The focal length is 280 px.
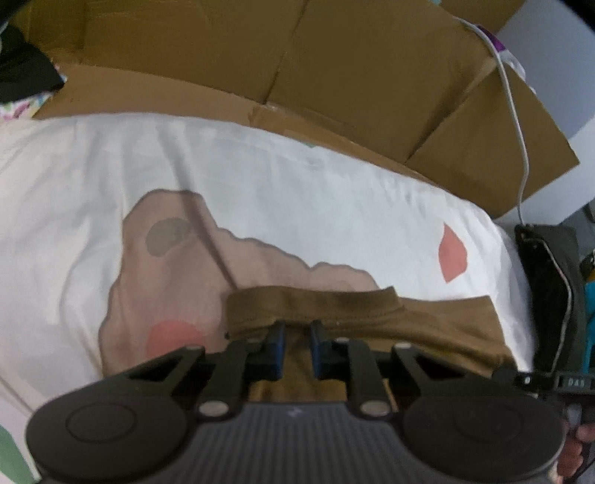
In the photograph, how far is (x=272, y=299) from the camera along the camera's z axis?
15.8cm

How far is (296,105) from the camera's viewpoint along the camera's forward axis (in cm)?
32.2

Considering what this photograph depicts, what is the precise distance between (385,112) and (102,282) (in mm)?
368

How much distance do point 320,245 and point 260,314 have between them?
0.088 m

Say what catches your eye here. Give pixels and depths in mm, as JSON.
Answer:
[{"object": "brown garment", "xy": [357, 317], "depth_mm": 161}]

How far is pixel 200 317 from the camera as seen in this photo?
0.506 ft

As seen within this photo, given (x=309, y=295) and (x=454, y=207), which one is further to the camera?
(x=454, y=207)

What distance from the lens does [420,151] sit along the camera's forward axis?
1.140ft

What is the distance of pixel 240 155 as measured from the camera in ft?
0.748

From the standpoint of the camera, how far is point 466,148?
12.61 inches

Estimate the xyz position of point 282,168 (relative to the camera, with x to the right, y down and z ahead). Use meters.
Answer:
(-0.013, -0.086, 0.242)

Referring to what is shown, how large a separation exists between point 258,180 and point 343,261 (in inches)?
3.94

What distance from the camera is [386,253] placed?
9.75 inches

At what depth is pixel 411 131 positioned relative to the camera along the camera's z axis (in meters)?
0.326

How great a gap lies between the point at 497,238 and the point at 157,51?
57.6 centimetres

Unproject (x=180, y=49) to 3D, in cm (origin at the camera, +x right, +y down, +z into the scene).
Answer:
(-15.3, -27.8, 24.9)

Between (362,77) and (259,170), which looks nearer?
(259,170)
